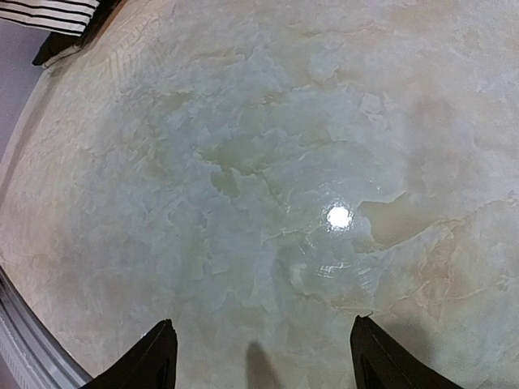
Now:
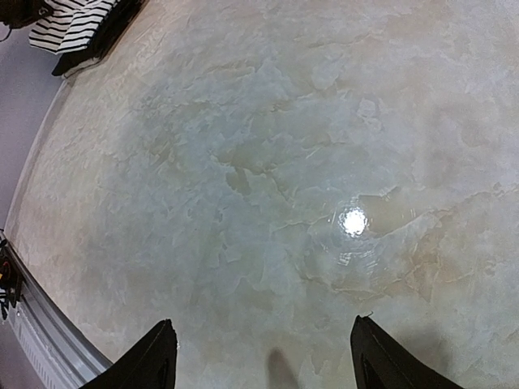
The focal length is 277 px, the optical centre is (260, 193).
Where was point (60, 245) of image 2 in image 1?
[35, 247]
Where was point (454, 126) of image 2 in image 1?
[466, 127]
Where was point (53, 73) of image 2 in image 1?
[34, 62]
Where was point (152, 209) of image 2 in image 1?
[129, 211]
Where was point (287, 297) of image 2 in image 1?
[281, 315]
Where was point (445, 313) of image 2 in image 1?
[455, 332]
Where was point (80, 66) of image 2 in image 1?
[61, 54]
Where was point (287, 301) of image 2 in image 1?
[281, 319]
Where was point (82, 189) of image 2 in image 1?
[57, 186]
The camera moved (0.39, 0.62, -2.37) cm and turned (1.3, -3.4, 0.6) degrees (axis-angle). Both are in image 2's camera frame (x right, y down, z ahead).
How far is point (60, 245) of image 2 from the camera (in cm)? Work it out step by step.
In image 1: (35, 247)
Lens distortion: too large to triangulate
Estimated depth: about 30.9 cm
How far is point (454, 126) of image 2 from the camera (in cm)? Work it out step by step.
In image 1: (466, 127)
Lens distortion: too large to triangulate
Estimated depth: about 15.5 cm
